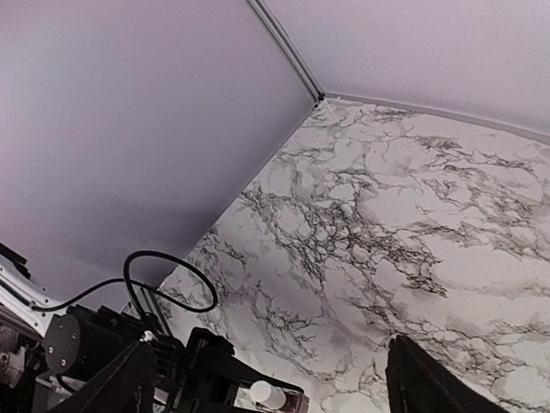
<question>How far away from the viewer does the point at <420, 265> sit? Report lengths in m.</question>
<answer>Maybe 0.44 m.</answer>
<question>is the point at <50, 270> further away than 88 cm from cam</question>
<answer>No.</answer>
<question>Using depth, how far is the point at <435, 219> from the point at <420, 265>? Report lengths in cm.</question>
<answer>Roughly 8 cm in a straight line.</answer>
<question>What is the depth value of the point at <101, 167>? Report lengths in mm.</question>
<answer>Approximately 652 mm.</answer>
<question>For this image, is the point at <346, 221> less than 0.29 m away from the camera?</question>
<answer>No.</answer>
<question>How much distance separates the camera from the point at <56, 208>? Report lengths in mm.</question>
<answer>Looks like 615 mm.</answer>
